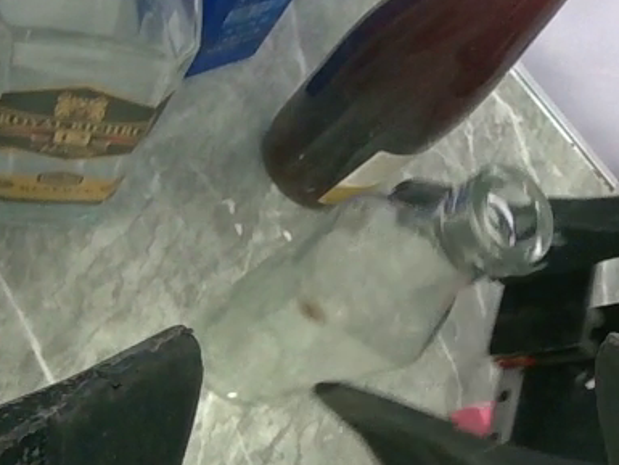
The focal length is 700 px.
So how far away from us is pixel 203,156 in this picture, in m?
about 0.439 meters
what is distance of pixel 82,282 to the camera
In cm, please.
about 39.0 centimeters
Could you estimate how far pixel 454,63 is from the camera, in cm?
about 30.5 centimeters
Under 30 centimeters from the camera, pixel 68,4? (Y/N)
Y
